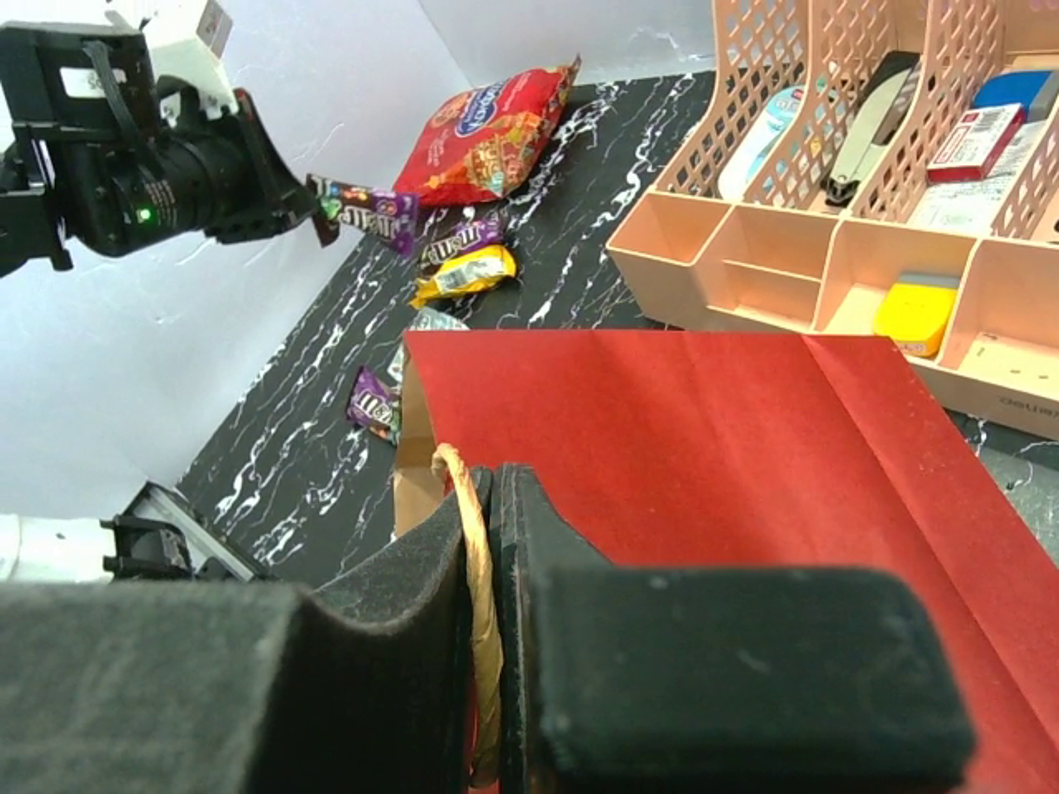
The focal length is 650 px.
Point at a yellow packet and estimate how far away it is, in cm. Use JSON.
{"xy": [475, 272], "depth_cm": 68.5}
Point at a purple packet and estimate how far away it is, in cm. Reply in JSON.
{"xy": [373, 409], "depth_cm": 64.9}
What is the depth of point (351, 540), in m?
0.595
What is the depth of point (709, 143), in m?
0.563
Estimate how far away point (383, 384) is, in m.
0.674
